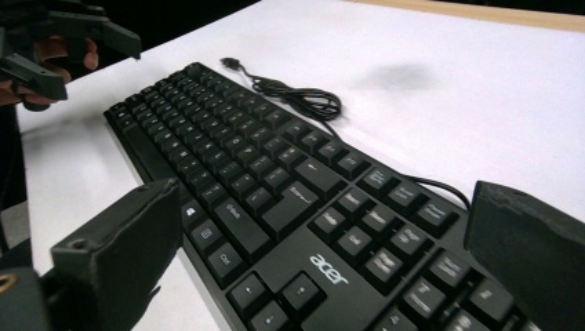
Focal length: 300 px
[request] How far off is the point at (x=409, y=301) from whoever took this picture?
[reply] 5.2 inches
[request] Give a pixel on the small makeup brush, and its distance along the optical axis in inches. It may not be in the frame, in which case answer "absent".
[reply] absent
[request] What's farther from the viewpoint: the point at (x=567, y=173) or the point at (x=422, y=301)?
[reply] The point at (x=567, y=173)
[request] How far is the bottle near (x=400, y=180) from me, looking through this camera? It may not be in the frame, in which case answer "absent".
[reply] absent
